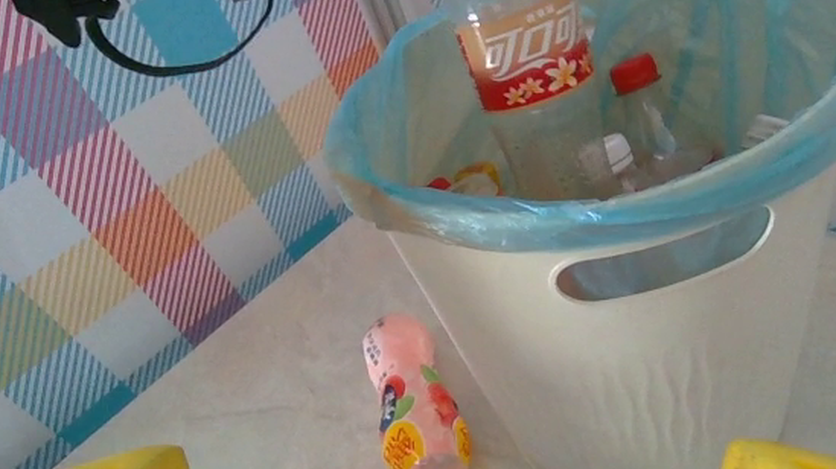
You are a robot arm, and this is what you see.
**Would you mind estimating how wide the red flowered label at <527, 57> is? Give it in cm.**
The true width of the red flowered label at <527, 57> is 5.9 cm.

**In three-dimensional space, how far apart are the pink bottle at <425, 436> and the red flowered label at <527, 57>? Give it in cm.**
The direct distance between the pink bottle at <425, 436> and the red flowered label at <527, 57> works out to 28.5 cm.

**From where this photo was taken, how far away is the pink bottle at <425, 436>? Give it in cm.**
The pink bottle at <425, 436> sits 44.6 cm from the camera.

